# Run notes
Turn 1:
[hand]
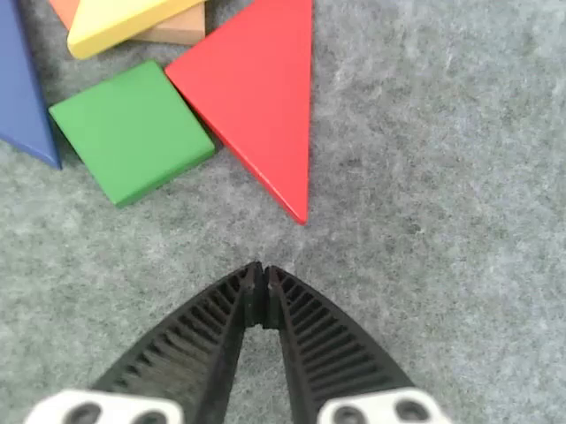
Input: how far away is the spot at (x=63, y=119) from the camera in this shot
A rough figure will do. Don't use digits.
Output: Twelve centimetres.
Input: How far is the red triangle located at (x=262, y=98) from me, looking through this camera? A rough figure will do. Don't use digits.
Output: Thirteen centimetres.
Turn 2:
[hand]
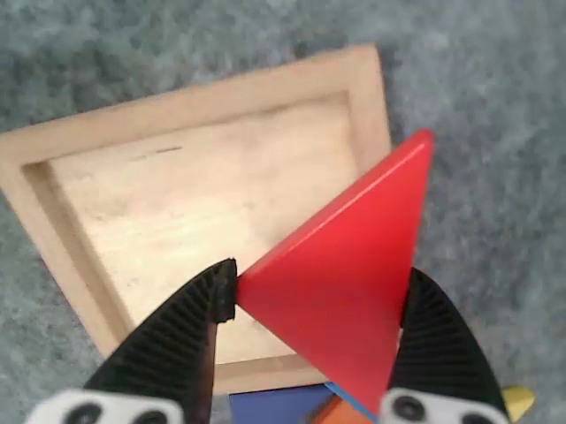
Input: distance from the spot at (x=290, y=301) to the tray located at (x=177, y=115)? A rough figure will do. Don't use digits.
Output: Six centimetres.
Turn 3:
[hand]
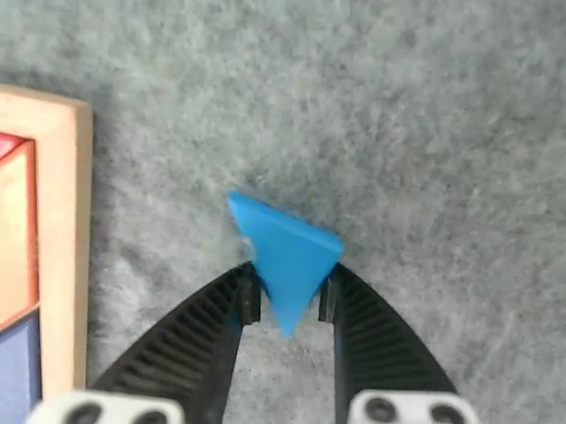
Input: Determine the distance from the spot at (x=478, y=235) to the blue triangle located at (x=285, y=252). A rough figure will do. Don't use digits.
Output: Six centimetres.
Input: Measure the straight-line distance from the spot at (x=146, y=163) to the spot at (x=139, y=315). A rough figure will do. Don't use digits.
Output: Five centimetres.
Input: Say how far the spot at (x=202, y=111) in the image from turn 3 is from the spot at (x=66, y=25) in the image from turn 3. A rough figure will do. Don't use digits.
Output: Four centimetres.
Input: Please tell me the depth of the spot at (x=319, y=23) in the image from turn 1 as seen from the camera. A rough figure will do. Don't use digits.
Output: Fifteen centimetres.
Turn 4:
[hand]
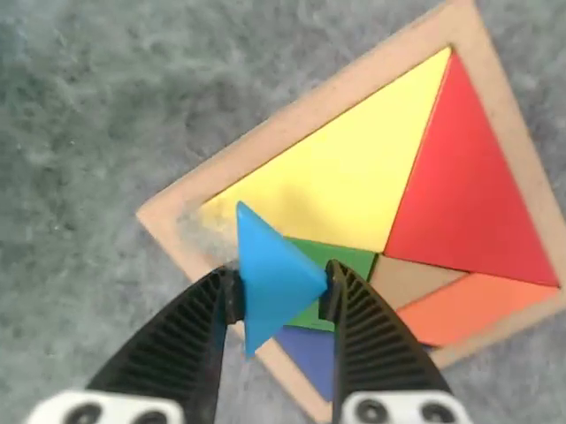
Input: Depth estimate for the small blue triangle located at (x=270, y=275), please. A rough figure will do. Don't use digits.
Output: Eleven centimetres.
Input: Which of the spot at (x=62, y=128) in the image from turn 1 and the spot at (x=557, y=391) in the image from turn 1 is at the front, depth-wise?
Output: The spot at (x=62, y=128) in the image from turn 1.
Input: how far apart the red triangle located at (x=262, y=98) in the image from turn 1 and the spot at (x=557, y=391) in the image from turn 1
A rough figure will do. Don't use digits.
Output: Sixteen centimetres.
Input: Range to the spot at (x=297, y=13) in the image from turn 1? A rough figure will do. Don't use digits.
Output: Fourteen centimetres.
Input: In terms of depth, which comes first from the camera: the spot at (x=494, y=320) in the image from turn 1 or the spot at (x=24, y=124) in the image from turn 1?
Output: The spot at (x=24, y=124) in the image from turn 1.
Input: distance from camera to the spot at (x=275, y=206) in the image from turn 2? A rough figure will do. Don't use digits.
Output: Thirteen centimetres.
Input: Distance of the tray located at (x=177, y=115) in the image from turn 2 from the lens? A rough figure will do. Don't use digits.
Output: Twelve centimetres.
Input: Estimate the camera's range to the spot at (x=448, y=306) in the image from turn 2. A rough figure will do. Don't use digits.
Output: Ten centimetres.
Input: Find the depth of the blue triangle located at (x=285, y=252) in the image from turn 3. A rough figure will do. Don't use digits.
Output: Eleven centimetres.
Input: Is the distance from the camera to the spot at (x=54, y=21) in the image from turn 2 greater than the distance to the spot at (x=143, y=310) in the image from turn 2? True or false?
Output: False.
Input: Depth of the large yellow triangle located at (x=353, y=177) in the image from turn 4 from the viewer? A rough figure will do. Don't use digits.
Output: Thirteen centimetres.
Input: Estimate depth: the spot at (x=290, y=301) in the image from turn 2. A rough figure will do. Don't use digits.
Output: Twelve centimetres.
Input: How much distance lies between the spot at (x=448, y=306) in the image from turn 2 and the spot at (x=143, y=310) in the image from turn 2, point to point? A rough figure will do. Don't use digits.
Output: Eleven centimetres.
